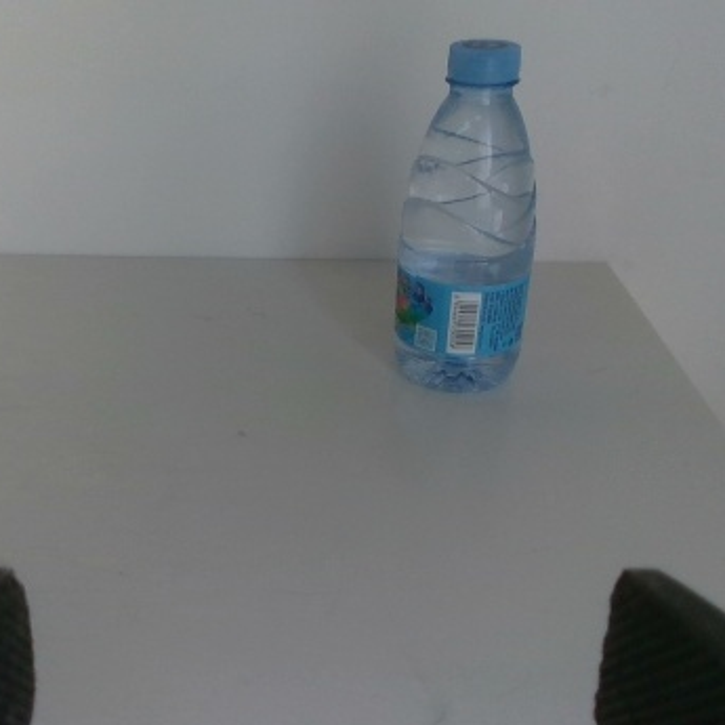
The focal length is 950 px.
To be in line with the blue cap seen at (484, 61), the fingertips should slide 85 millimetres right.
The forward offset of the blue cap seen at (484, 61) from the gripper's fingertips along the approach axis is 337 millimetres.
